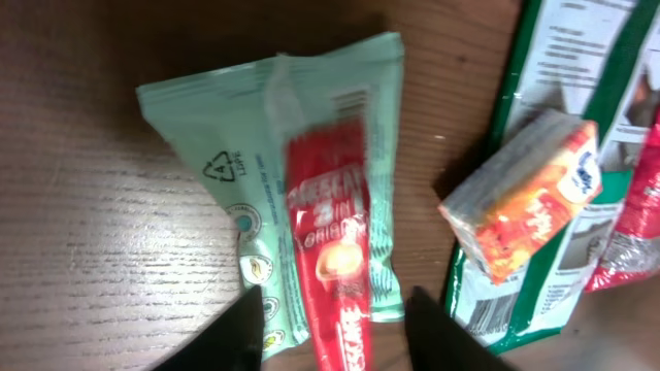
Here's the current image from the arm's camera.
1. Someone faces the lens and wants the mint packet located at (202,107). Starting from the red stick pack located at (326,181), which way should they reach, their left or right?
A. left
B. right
B
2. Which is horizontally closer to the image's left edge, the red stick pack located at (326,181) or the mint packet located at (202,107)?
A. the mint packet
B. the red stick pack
A
